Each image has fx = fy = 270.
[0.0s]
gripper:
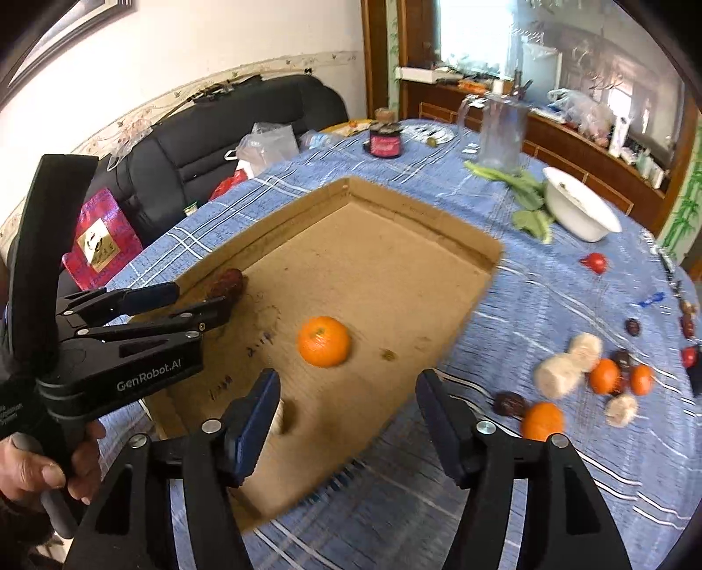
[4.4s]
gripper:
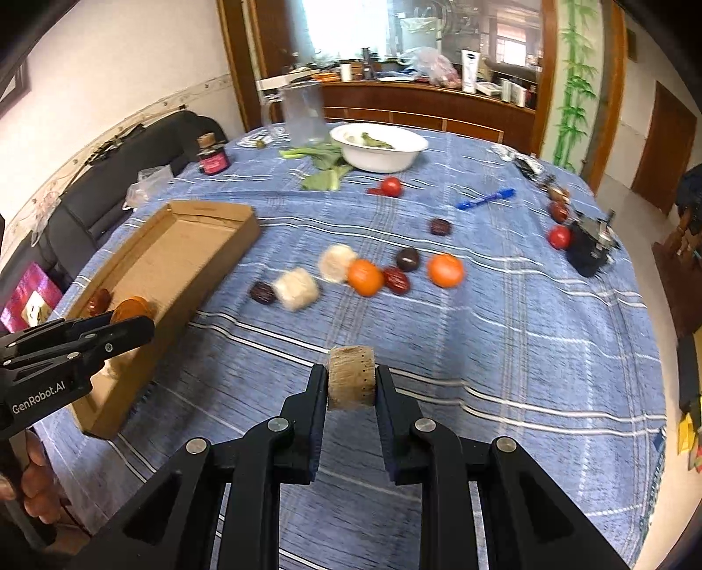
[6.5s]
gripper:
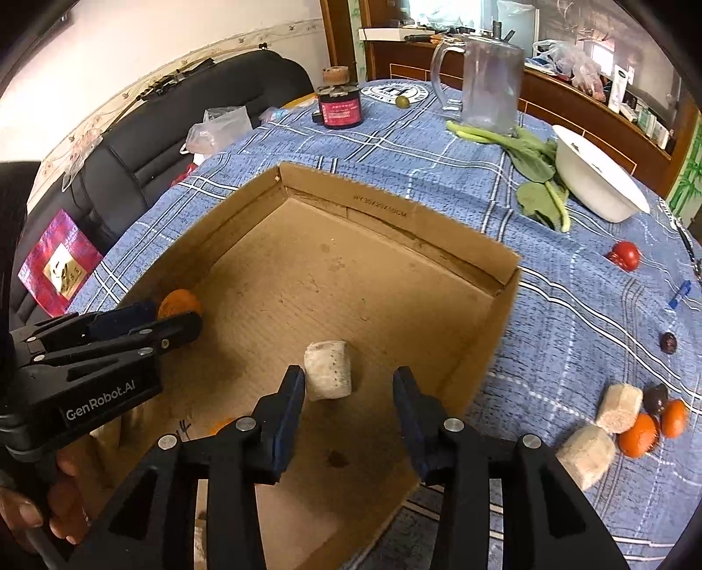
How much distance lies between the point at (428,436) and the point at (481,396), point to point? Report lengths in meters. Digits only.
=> 0.077
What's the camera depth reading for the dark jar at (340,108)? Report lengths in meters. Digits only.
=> 0.285
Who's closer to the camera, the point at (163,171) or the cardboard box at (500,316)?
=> cardboard box at (500,316)
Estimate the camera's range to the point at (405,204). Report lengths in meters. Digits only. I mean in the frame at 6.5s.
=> 0.160
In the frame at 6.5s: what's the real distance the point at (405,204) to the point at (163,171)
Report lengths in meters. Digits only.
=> 1.013
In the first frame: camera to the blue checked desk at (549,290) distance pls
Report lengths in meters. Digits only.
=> 0.227
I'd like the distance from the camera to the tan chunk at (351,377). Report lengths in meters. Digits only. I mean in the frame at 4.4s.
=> 0.102
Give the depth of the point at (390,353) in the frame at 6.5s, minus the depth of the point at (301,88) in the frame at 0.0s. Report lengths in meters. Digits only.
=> -0.808
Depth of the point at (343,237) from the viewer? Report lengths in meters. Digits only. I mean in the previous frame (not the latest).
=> 0.296
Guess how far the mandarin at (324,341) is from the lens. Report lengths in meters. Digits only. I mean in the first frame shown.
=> 0.175
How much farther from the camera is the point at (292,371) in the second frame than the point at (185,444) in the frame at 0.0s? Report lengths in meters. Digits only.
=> 0.139
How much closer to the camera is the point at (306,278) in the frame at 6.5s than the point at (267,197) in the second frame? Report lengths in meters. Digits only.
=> 0.173
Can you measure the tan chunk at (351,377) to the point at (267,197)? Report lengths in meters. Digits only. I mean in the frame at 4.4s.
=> 0.331
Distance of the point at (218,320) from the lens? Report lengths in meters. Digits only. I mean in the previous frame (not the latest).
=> 0.236
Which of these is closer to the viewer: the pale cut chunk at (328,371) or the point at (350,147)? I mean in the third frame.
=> pale cut chunk at (328,371)
